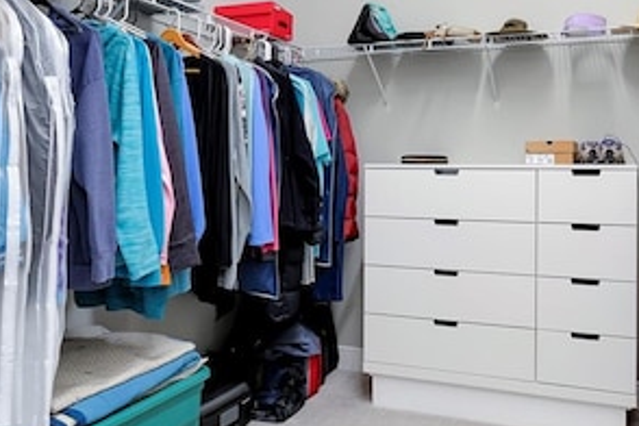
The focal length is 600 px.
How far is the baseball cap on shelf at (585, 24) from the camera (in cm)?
257.4
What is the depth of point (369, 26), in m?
2.850
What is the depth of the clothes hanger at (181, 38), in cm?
218.6
